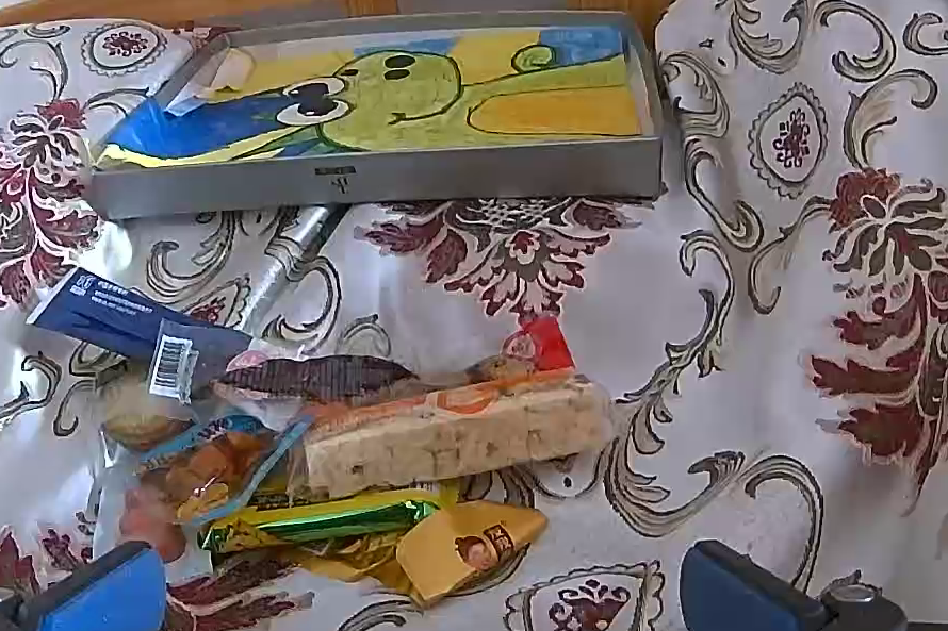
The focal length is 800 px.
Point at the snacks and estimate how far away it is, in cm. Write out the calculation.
Pixel: (328, 454)
Edge pixels: (303, 460), (610, 401)
Span in pixels = sqrt((610 - 303)^2 + (460 - 401)^2) = 313 px
Physical span: about 12.8 cm
Depth = focal length * physical span / span in pixels = 800 * 12.8 / 313 = 32.7 cm
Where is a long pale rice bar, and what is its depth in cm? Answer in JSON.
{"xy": [456, 438], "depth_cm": 31.9}
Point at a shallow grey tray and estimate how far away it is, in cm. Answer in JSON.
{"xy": [394, 183], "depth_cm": 43.9}
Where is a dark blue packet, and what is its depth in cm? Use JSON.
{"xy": [125, 320], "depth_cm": 39.5}
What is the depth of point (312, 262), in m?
0.432
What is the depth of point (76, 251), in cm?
47.2
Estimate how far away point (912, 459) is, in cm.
25.9
